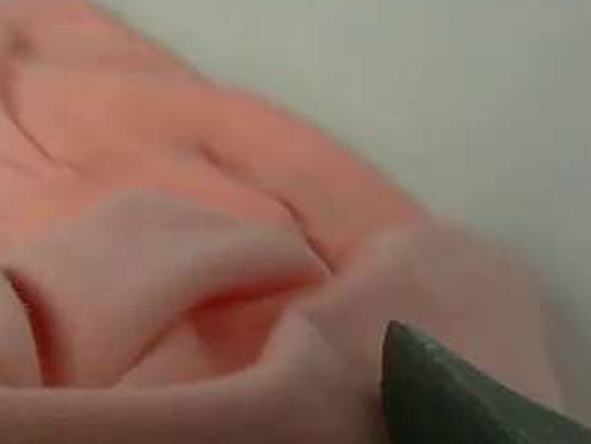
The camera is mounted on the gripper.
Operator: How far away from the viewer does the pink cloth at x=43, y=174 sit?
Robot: 37.2 cm
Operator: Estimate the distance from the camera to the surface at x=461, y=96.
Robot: 34.0 cm
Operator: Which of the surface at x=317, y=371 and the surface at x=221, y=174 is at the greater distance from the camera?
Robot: The surface at x=221, y=174
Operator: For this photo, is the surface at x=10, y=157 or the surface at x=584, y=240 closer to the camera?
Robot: The surface at x=584, y=240
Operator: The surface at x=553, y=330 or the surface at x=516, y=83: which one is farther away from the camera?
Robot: The surface at x=516, y=83
